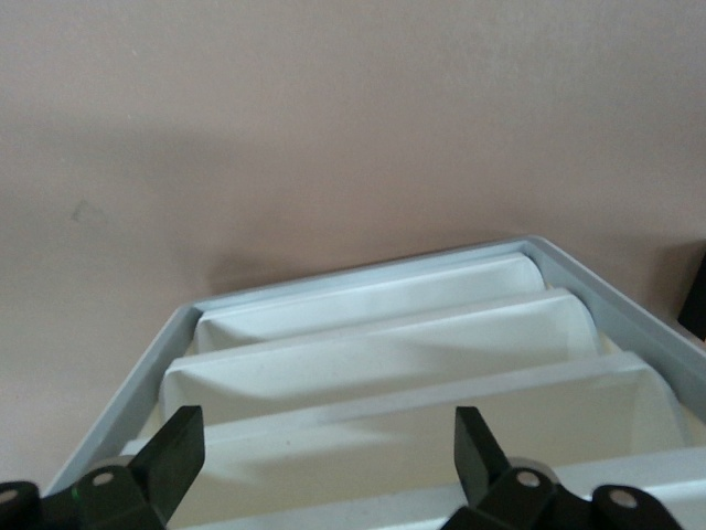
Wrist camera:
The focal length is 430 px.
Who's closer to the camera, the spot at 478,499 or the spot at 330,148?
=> the spot at 478,499
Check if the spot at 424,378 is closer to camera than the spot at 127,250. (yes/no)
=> yes
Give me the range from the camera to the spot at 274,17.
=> approx. 27.1 centimetres
